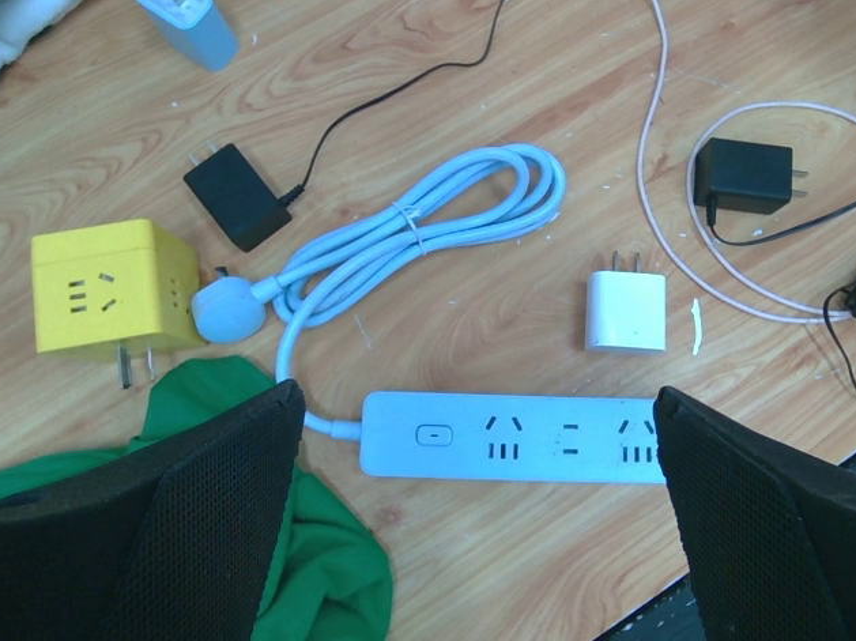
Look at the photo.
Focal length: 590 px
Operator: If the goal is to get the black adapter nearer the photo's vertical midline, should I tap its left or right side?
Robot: left
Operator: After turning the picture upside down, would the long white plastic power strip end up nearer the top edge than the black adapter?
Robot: yes
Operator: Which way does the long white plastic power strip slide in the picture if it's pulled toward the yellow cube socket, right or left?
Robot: left
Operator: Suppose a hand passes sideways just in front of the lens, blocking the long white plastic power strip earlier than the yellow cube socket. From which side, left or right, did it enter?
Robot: right
